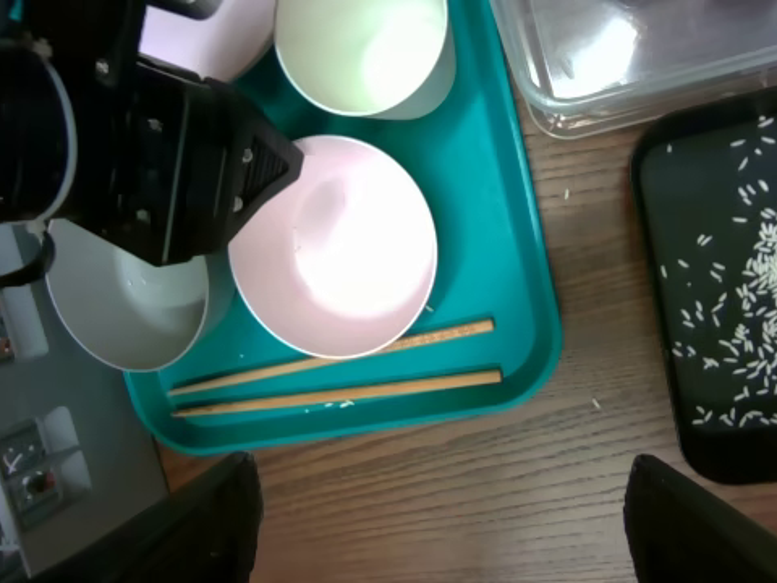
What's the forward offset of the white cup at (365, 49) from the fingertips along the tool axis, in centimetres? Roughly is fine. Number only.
18
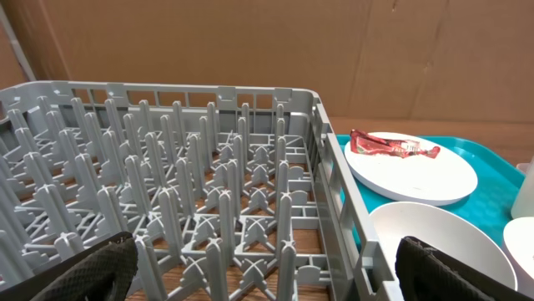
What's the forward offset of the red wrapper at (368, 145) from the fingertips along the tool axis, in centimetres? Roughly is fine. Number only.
34
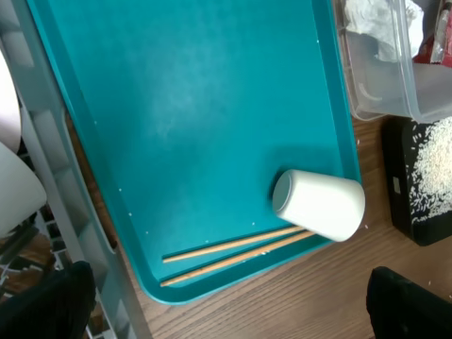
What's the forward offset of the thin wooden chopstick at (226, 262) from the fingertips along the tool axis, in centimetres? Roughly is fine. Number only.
22
